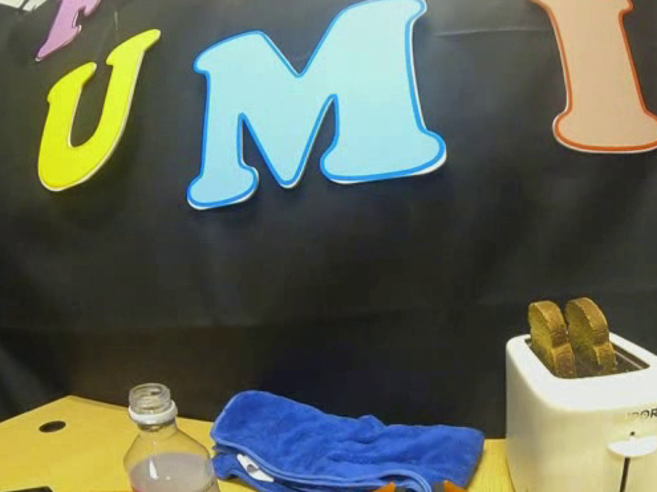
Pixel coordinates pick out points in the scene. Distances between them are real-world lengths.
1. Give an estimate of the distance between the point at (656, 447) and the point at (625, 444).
2.3cm
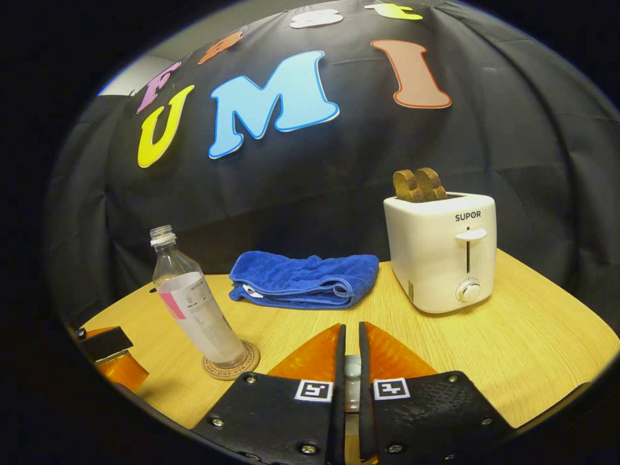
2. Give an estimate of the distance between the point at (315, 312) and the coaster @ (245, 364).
15.5cm
